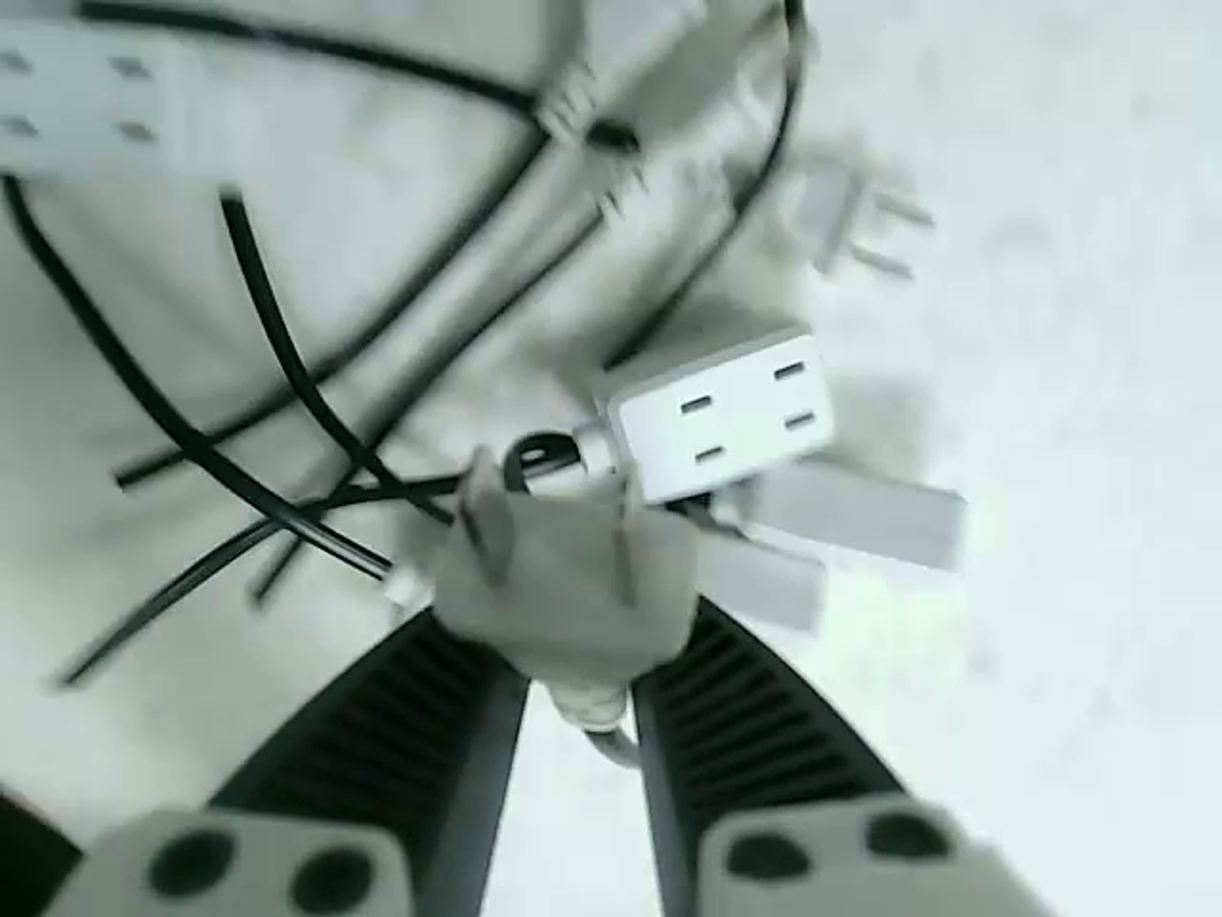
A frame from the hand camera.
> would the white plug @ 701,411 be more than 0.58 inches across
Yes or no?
yes
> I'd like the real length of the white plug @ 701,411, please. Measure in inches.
2.2 inches, roughly.
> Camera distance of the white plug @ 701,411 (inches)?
Roughly 7.5 inches.
